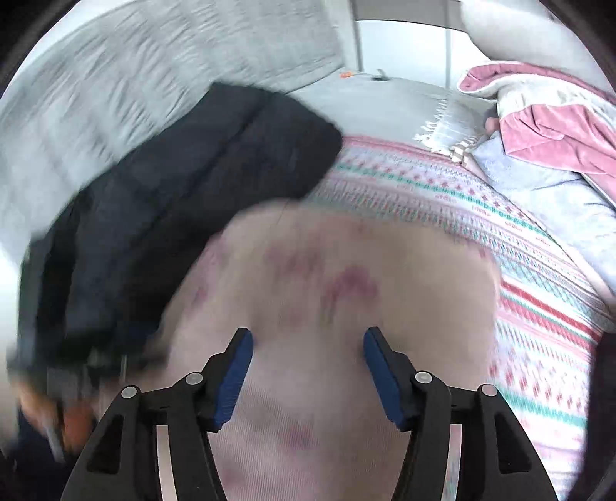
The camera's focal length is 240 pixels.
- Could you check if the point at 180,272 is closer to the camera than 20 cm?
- Nope
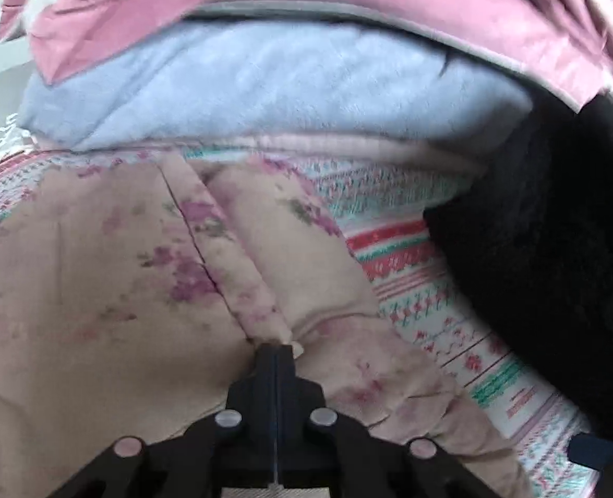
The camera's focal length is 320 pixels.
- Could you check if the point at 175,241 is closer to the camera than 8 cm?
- Nope
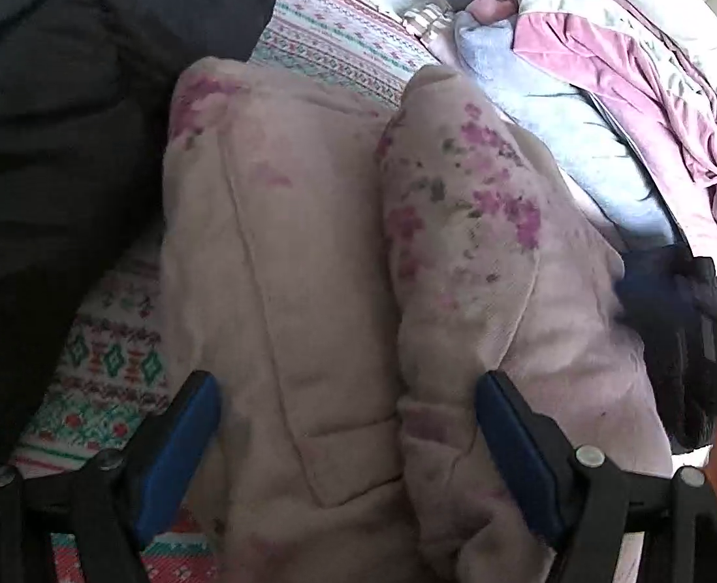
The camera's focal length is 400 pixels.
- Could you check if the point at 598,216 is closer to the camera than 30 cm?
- Nope
